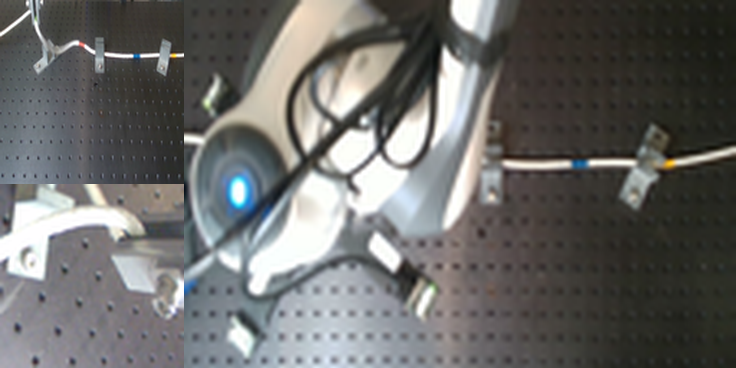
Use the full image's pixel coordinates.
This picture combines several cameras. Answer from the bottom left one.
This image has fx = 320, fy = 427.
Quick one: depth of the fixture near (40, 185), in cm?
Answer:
I'd say 18.4 centimeters.
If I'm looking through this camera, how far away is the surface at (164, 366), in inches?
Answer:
Looks like 13.1 inches.
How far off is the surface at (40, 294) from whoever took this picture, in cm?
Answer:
I'd say 22.6 centimeters.
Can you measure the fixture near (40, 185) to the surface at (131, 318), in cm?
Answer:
About 14.3 centimeters, straight-line.
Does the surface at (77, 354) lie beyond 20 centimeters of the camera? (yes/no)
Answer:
Yes
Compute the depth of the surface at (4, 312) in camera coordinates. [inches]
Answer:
It's about 8.0 inches away.
